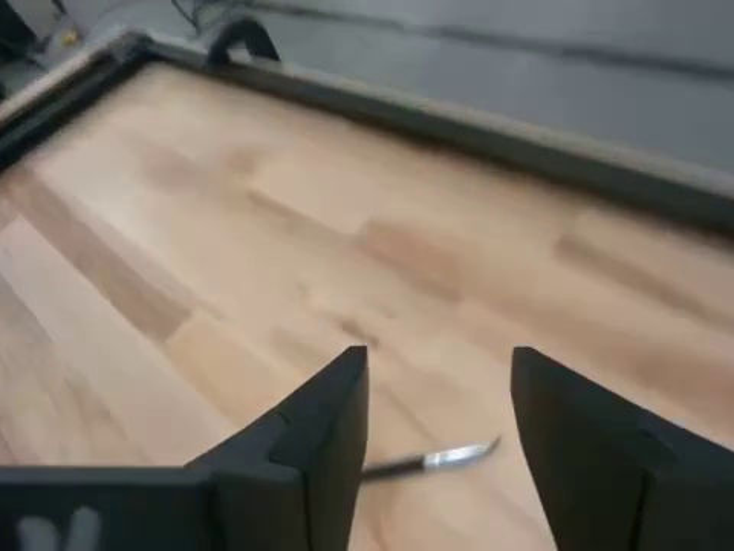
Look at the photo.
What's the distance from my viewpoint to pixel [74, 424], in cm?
That's 30.8 centimetres.
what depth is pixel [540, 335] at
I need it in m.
Pixel [540, 335] sits about 0.250 metres away.
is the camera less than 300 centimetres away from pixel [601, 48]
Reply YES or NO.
YES
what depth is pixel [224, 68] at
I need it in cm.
Around 51.5 centimetres.
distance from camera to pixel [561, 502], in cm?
Pixel [561, 502] sits about 8.0 centimetres away.
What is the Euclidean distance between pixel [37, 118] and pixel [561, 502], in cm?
About 67.0 centimetres.
